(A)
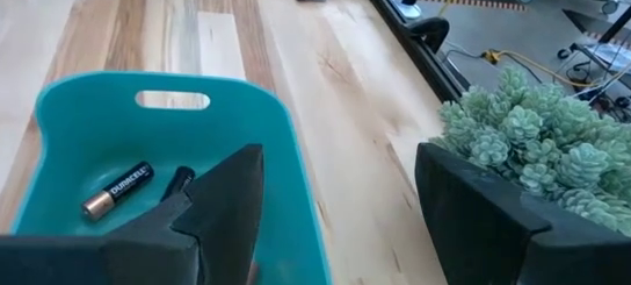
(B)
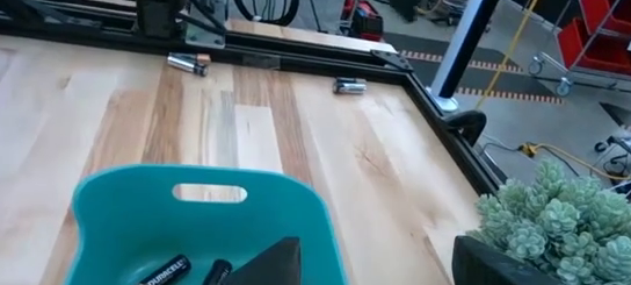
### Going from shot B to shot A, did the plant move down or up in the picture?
Up.

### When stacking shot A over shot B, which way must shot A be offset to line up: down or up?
Down.

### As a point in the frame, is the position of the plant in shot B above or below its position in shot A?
Below.

